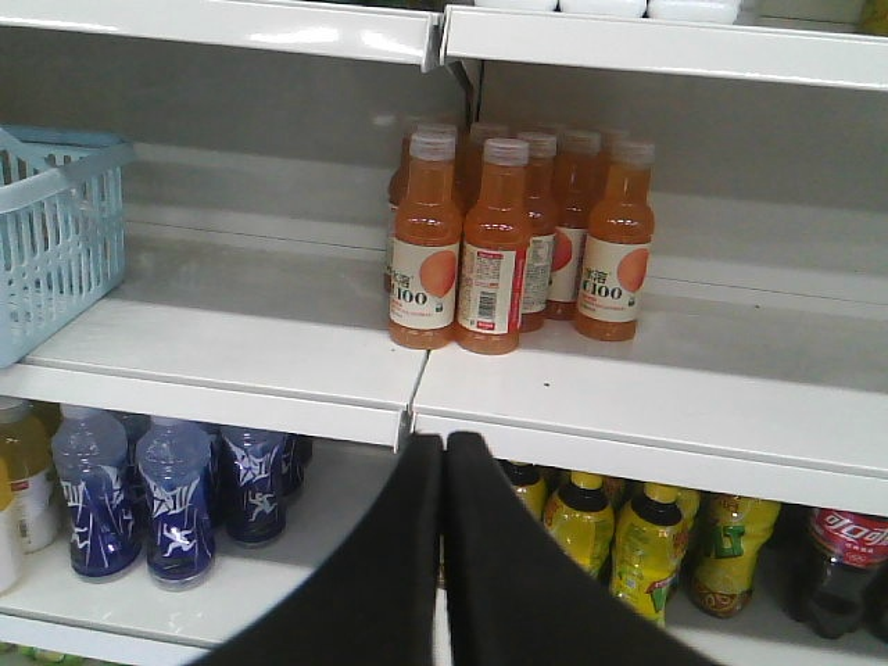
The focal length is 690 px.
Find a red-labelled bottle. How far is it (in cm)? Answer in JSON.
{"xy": [541, 204], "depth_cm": 65.1}
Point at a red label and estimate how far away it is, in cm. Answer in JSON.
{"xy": [852, 537], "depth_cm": 69.3}
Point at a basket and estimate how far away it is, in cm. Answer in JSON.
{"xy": [60, 176], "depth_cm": 56.8}
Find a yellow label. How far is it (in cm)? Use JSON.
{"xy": [584, 533], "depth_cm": 65.8}
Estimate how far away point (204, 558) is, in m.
0.75
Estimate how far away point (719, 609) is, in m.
0.75
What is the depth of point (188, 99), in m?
0.84
